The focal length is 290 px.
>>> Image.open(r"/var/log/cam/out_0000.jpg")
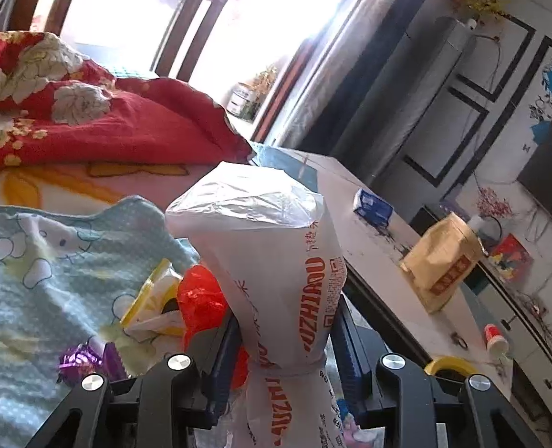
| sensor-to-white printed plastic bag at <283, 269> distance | 0.1 metres. |
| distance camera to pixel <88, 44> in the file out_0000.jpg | 1.0 metres. |
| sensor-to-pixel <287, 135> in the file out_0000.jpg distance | 1.9 metres. |
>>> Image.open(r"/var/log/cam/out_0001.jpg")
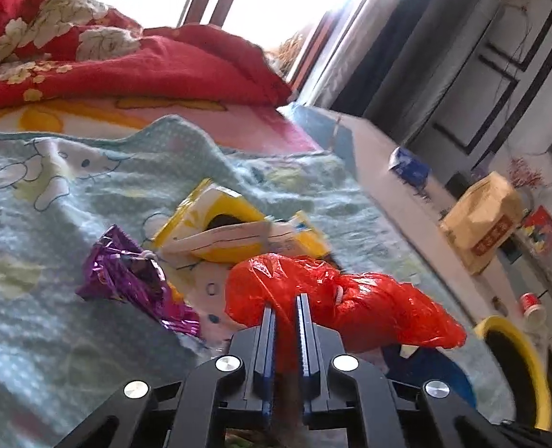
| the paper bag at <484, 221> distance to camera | 0.6 metres. |
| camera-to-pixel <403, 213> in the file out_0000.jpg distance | 2.4 metres. |
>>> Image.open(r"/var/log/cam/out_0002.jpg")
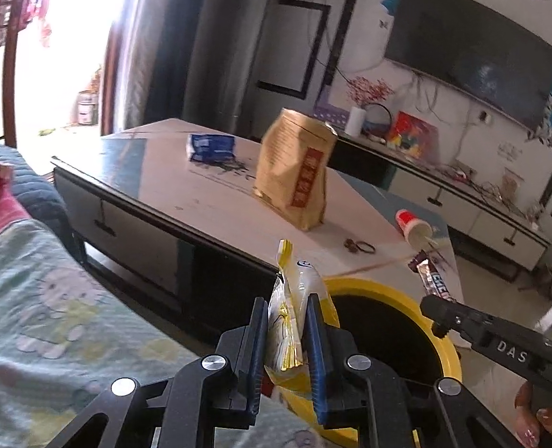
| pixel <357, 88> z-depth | 1.8 metres. |
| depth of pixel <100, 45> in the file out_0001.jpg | 0.3 metres. |
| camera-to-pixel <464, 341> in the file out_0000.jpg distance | 0.7 metres. |
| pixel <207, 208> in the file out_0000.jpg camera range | 0.1 metres. |
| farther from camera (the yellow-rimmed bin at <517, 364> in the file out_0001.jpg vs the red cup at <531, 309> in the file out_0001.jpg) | The red cup. |
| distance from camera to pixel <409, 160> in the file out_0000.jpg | 2.3 metres. |
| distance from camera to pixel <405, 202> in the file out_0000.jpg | 2.3 metres. |
